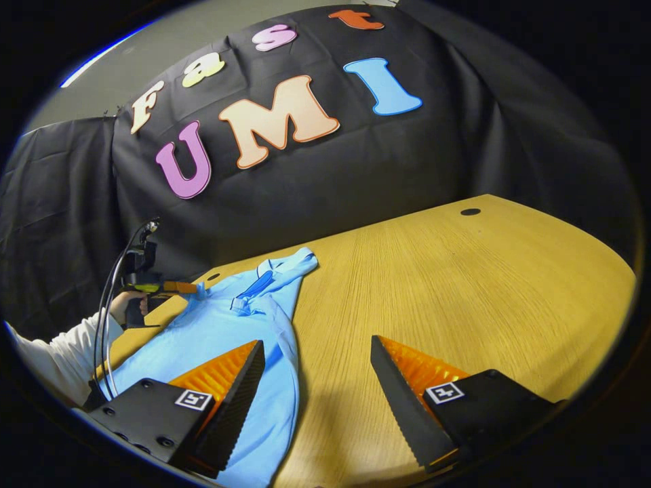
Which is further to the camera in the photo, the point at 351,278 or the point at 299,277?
the point at 299,277

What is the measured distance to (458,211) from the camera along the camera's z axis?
0.50 metres

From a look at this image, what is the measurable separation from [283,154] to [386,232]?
16.41 inches

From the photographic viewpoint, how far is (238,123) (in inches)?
23.68

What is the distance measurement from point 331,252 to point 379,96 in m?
0.56

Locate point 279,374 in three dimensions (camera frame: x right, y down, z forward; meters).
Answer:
(-0.046, 0.155, 0.185)

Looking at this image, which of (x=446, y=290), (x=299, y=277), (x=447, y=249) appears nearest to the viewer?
(x=446, y=290)

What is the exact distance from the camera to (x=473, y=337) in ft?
0.49

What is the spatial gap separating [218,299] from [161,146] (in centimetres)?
78.8

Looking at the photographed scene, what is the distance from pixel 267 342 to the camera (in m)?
0.25

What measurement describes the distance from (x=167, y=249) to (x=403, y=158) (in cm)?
104.0

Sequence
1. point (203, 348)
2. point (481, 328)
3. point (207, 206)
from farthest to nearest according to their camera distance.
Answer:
1. point (207, 206)
2. point (203, 348)
3. point (481, 328)

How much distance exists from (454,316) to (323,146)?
60.8cm

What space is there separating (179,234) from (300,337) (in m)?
0.82

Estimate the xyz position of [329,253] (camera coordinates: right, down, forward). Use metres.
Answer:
(0.010, 0.026, 0.543)

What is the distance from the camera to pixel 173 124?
59.6 cm

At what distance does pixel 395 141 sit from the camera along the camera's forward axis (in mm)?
555

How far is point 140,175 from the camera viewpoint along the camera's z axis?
67.9 centimetres

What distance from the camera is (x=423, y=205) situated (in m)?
0.62

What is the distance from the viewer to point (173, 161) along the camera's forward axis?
2.141 feet

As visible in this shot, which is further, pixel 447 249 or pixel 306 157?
pixel 306 157

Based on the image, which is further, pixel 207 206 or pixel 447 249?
pixel 207 206

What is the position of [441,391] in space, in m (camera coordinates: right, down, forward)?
(0.050, 0.069, 0.060)
